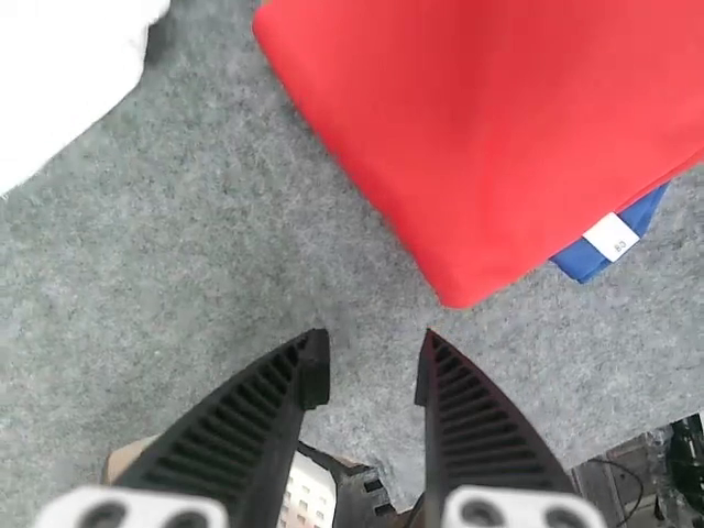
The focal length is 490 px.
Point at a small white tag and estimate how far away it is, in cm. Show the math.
Position in the image: (612, 237)
Opposite edges: (597, 223), (626, 251)
Size in pixels = sqrt((626 - 597)^2 + (251 - 223)^2) = 40 px
True size ≈ 1.6 cm
Distance from the camera = focal length * true size / size in pixels = 490 * 1.6 / 40 = 19.6 cm
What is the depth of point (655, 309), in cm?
25.4
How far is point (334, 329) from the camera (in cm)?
24.5
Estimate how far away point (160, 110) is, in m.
0.216
